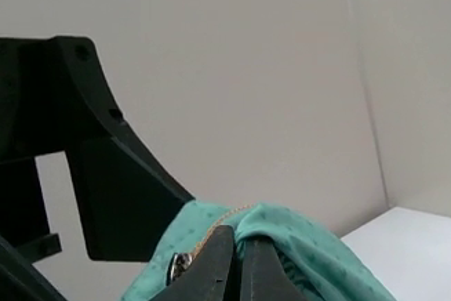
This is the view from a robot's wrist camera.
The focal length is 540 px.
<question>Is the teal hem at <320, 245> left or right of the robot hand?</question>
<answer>right</answer>
